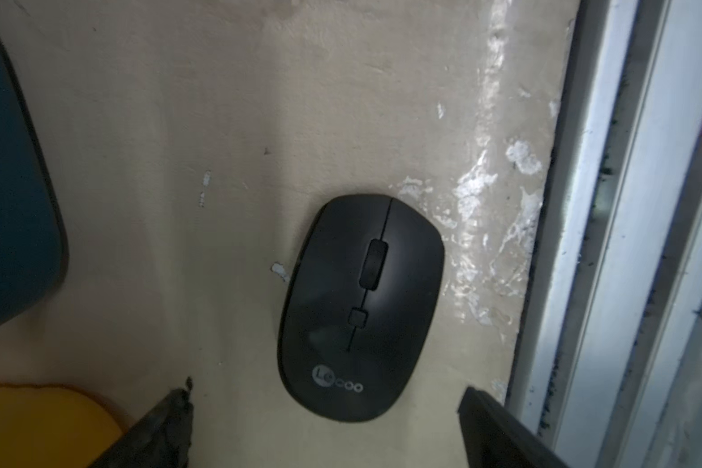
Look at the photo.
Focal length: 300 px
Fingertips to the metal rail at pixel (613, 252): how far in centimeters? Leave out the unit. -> 12.3
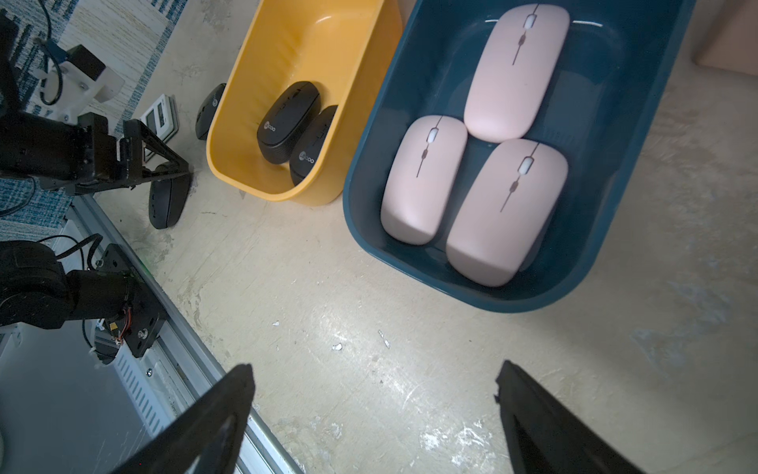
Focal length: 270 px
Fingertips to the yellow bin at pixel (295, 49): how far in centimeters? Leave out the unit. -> 37.9
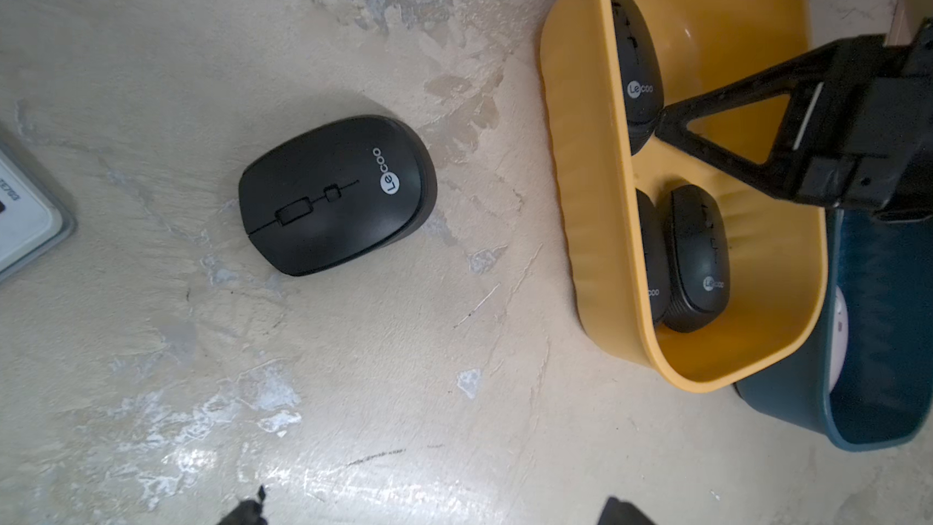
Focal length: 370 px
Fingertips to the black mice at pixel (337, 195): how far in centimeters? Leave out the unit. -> 13.2
